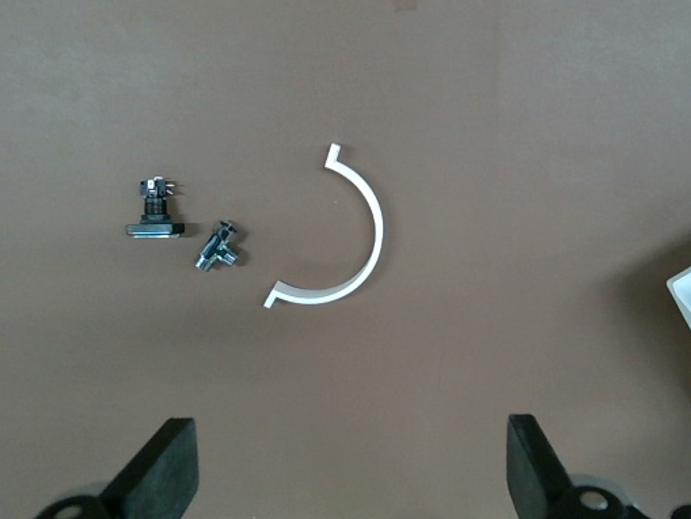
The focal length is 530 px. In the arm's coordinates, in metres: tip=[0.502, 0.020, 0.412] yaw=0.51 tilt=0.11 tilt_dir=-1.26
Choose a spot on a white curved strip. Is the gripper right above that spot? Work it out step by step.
White curved strip: at (283, 291)
Where the gripper would land: (387, 209)
Gap right in the image ~ -0.117 m
Gap up in the image ~ -0.088 m
Image right, in the arm's axes = (cos(yaw), sin(yaw)) = (cos(0.51), sin(0.51)) = (0.873, 0.488)
Image up, in the arm's axes = (-sin(yaw), cos(yaw)) = (-0.488, 0.873)
Move = gap right * image right + gap up * image up = -0.117 * (0.873, 0.488) + (-0.088) * (-0.488, 0.873) = (-0.059, -0.134) m
Target = tip + move = (0.502, 0.020) + (-0.059, -0.134) = (0.443, -0.114) m
Length of the move = sqrt((-0.059)**2 + (-0.134)**2) = 0.146 m
Lined up (within 0.02 m)? 0.146 >= 0.02, so no
